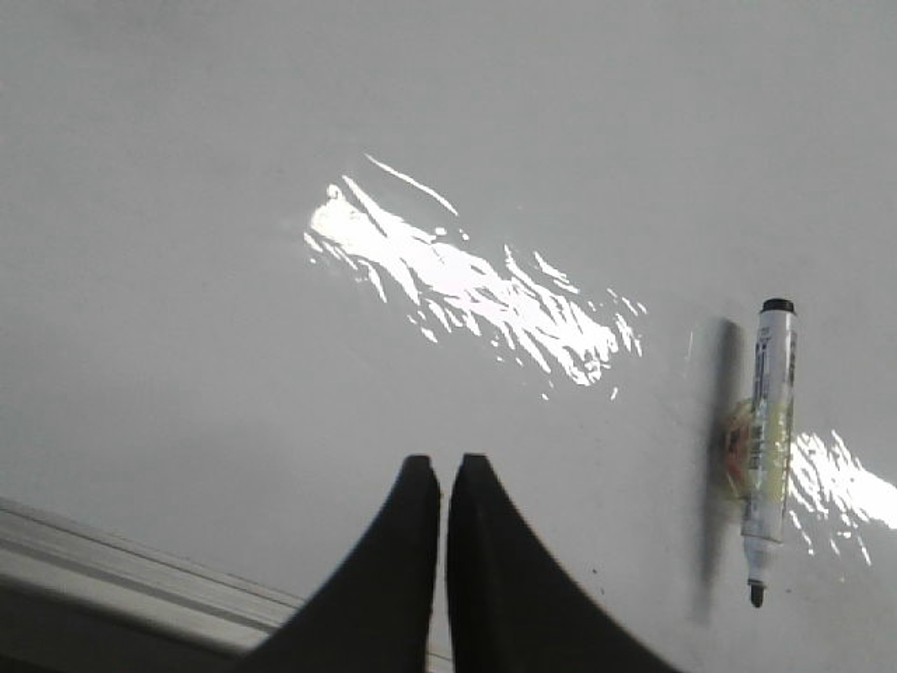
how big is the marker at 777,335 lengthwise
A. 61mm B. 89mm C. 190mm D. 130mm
D. 130mm
